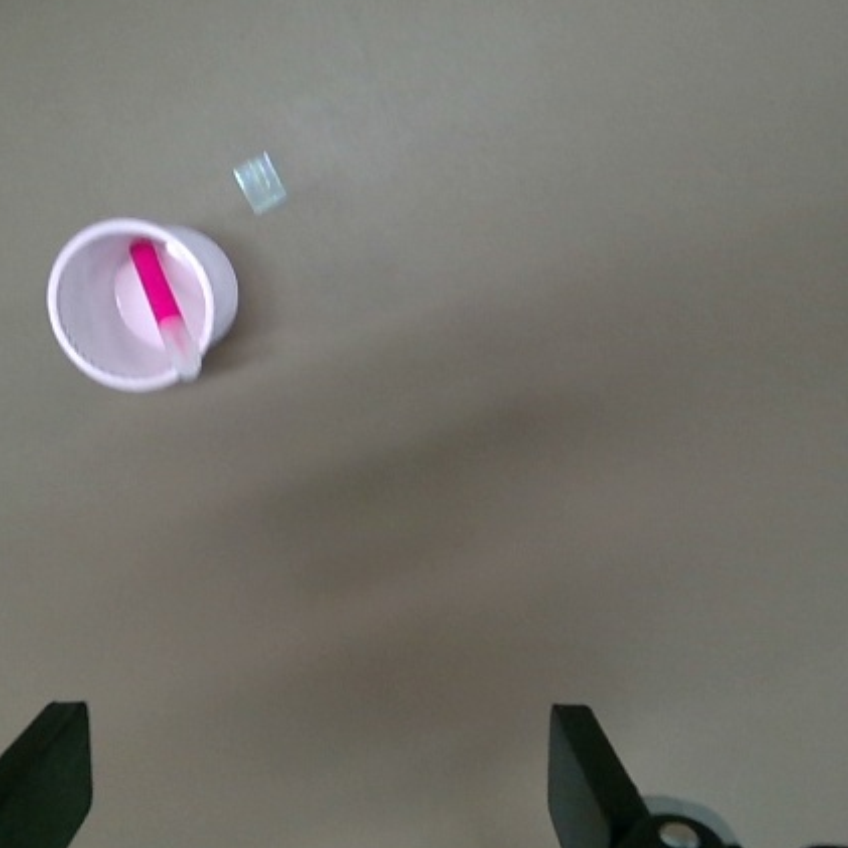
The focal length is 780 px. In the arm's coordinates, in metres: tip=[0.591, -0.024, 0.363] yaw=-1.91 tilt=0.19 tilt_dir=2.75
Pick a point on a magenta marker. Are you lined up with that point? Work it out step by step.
Magenta marker: at (158, 297)
Going straight down, the gripper lands at: (362, 369)
Gap right in the picture ≈ -0.110 m
Gap up in the picture ≈ 0.058 m
Picture right, in the arm's axes = (cos(yaw), sin(yaw)) = (cos(-1.91), sin(-1.91)) = (-0.333, -0.943)
Picture up, in the arm's axes = (-sin(yaw), cos(yaw)) = (0.943, -0.333)
Move = gap right × picture right + gap up × picture up = -0.110 × (-0.333, -0.943) + 0.058 × (0.943, -0.333) = (0.091, 0.084) m
Goal = tip + move = (0.591, -0.024) + (0.091, 0.084) = (0.682, 0.060) m
Distance to move = √(0.091² + 0.084²) = 0.124 m
Lined up (within 0.02 m)? 0.124 ≥ 0.02, so no
